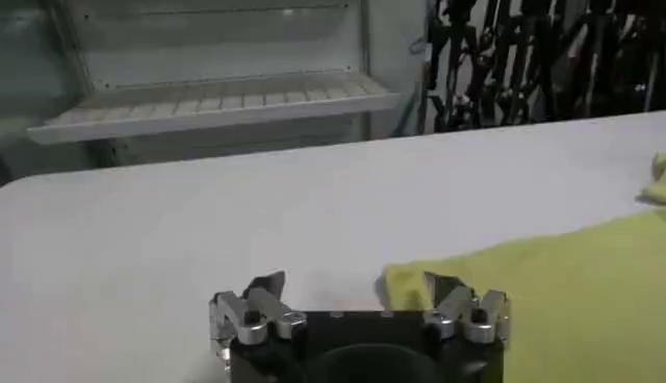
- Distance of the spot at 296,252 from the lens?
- 0.275 metres.
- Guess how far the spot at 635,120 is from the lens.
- 0.522 metres.
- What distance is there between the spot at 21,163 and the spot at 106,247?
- 0.691 metres.
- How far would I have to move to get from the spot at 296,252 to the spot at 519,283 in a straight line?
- 0.164 metres.
